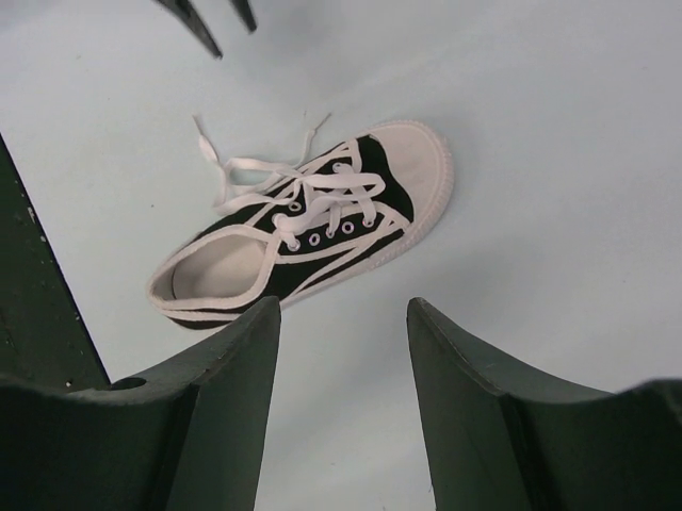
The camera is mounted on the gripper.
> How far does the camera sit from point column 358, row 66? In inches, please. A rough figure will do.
14
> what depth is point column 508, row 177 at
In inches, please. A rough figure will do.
13
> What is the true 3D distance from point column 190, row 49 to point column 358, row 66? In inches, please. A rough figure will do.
6
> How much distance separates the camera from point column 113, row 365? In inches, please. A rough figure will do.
14
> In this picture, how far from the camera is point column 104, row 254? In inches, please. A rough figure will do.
14
